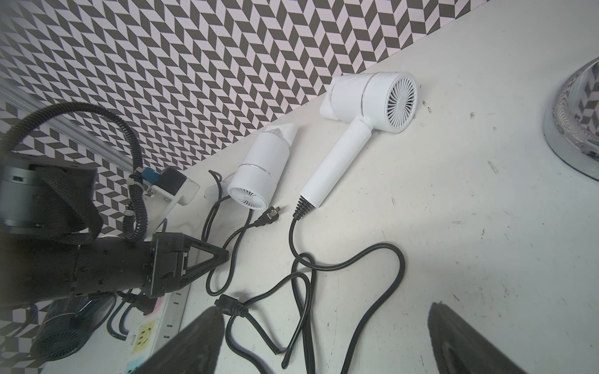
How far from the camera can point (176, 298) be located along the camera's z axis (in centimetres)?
31.7

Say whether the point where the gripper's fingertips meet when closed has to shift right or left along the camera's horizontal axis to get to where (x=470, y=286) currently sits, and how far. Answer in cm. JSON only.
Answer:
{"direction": "right", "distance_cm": 11.6}

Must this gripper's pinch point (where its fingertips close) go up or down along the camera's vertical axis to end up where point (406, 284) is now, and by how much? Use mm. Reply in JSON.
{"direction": "down", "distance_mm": 23}

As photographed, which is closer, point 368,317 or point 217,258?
point 368,317

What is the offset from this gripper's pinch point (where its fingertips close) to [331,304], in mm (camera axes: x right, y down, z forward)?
(12, 52, 117)

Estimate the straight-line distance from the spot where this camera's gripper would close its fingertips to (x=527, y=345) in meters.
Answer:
0.14

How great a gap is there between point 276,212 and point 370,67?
337mm

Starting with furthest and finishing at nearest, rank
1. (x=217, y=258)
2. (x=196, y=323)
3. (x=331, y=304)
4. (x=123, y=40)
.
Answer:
(x=123, y=40) > (x=217, y=258) > (x=331, y=304) > (x=196, y=323)

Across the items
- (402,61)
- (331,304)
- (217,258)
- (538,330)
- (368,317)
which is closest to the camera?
(538,330)

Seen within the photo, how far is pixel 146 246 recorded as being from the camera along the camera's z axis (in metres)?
0.25

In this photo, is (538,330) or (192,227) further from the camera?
(192,227)

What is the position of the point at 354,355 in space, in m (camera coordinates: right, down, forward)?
(0.034, 0.128, 0.179)

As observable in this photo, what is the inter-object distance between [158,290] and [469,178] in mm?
354

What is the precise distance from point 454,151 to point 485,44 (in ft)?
0.61

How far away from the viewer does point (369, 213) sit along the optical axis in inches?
9.55

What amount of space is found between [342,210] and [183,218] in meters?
0.40

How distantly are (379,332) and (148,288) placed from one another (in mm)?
255

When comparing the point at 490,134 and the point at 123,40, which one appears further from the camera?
the point at 123,40

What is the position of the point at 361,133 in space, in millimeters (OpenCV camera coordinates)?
(62, -75, 272)

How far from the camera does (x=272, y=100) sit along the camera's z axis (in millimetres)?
516

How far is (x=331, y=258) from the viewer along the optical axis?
238mm

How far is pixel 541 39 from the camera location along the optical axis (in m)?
0.25

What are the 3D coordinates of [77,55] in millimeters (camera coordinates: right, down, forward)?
(-510, -281, 451)

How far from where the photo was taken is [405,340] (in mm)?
167

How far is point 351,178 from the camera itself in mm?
283

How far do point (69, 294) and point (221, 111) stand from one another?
0.45 meters

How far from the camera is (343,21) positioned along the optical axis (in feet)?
1.32
